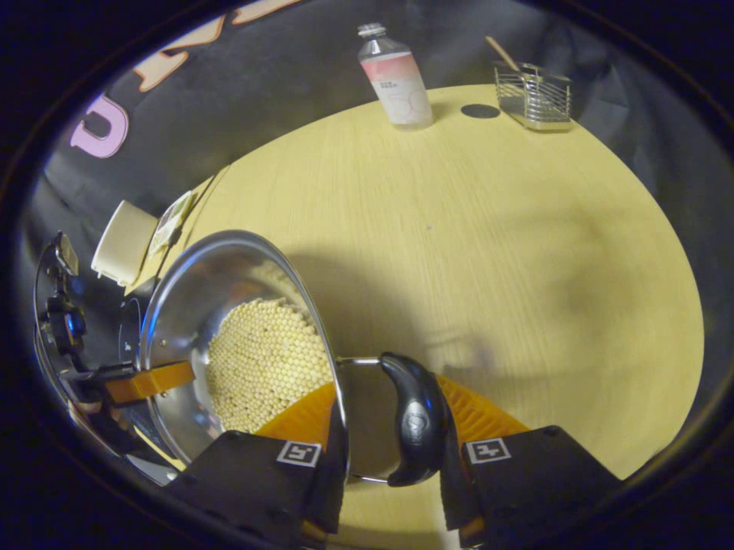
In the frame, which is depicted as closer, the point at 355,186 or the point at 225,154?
the point at 355,186

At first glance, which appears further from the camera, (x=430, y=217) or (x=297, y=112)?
(x=297, y=112)

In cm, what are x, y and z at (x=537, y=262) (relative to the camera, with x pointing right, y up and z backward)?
(13.5, 1.2, -16.0)

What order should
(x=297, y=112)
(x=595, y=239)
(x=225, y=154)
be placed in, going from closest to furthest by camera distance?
1. (x=595, y=239)
2. (x=297, y=112)
3. (x=225, y=154)

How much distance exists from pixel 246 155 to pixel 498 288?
58.3cm

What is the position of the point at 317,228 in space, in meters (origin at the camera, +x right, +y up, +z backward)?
(-0.054, 0.057, -0.259)

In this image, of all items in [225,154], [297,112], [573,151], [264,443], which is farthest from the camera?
[225,154]

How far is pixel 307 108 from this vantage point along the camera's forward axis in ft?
1.22

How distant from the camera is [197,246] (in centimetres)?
19.9

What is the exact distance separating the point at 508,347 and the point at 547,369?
0.125ft

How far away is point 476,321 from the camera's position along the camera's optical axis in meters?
0.16

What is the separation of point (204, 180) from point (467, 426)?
725 mm

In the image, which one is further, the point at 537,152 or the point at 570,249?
the point at 537,152

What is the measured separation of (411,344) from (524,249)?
0.412ft

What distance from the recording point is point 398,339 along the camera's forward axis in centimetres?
17.9

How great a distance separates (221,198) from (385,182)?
350 millimetres

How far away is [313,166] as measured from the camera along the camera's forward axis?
320 mm

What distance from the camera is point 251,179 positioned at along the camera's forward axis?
38.1cm

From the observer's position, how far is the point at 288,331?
0.21 meters

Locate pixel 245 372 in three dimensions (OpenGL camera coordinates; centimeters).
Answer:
(-12.8, -11.3, -21.4)

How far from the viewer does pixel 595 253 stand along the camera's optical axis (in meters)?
0.14

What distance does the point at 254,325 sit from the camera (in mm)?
231

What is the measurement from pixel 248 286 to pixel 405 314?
157 millimetres
